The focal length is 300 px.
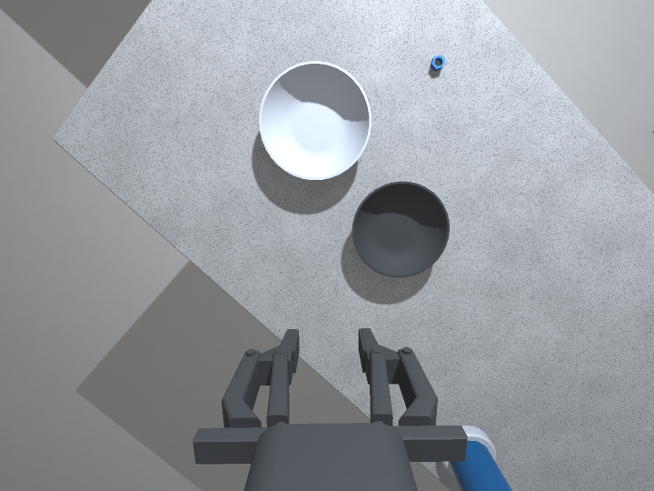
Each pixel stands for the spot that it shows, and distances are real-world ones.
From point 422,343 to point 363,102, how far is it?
1.235 ft

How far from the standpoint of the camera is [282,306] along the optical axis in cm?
47.9

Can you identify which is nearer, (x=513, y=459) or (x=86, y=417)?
(x=513, y=459)

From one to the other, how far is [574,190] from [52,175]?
187.1 centimetres

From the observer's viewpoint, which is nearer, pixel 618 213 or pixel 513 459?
pixel 618 213

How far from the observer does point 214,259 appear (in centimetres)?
46.9

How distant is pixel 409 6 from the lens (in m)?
0.400

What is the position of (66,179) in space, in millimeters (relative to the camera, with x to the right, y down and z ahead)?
(-1187, -300, 1347)

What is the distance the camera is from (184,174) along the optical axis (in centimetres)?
44.7

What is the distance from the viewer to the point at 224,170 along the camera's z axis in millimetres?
444

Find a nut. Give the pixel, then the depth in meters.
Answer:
(440, 60), 0.406 meters

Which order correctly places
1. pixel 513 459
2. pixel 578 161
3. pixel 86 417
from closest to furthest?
pixel 578 161, pixel 513 459, pixel 86 417

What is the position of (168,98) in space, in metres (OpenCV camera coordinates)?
(-0.230, -0.213, 0.429)

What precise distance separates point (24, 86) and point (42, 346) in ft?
4.025

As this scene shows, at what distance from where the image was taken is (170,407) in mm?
1534

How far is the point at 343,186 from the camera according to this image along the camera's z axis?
0.443 metres

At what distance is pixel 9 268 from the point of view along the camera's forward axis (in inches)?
56.27

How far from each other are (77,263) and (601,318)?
1884mm

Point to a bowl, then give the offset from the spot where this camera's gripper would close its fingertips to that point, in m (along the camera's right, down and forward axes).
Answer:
(401, 229), offset (0.111, -0.081, 0.269)
